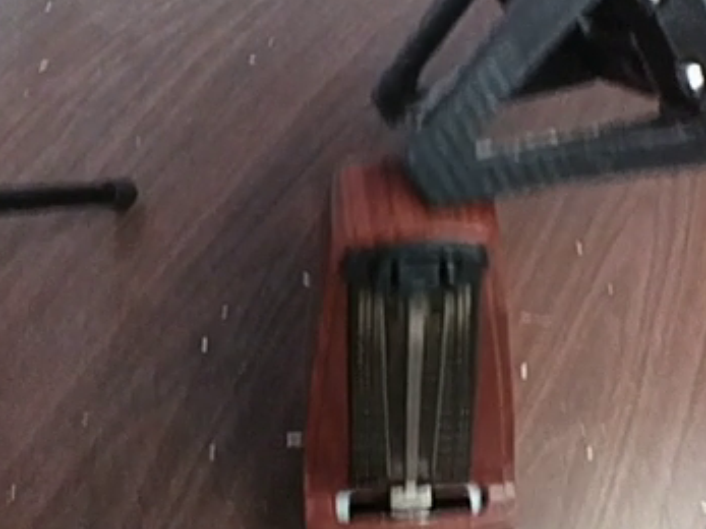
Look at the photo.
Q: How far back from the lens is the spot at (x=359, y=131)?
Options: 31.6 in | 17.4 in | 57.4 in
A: 17.4 in
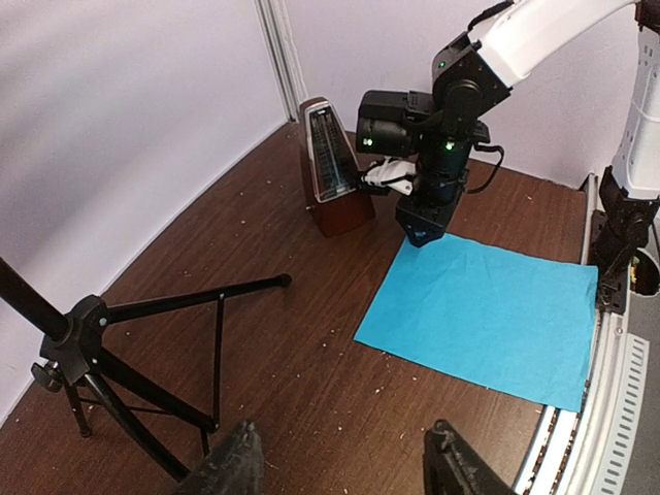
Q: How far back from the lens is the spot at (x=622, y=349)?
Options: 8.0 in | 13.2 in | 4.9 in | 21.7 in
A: 13.2 in
